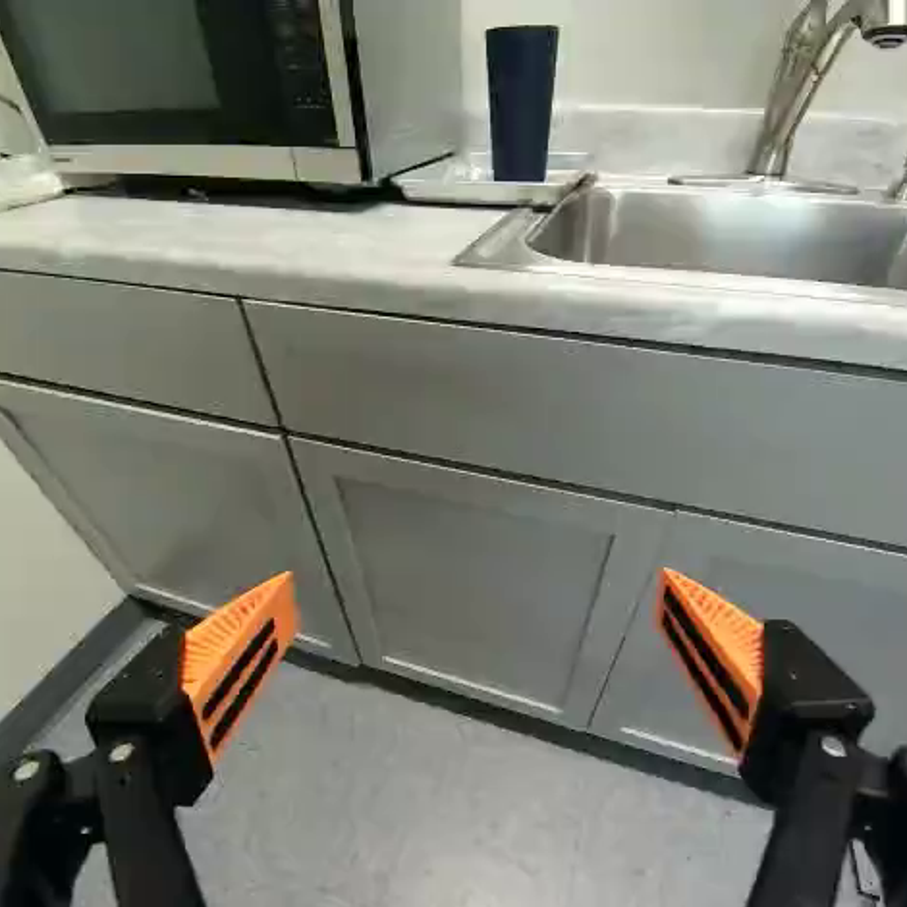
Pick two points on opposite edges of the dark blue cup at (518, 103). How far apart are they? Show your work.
Real span ~ 7.2 cm
Edges: (491, 103), (550, 103)
Apparent span = 550 - 491 = 59 px
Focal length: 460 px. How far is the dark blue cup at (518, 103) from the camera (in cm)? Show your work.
Depth = focal length * real span / apparent span = 460 * 7.2 / 59 = 56.1 cm
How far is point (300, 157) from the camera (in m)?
0.536
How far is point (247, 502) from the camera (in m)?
0.687
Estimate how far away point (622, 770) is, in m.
0.821
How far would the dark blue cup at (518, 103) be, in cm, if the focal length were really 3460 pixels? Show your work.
Depth = focal length * real span / apparent span = 3460 * 7.2 / 59 = 422.2 cm
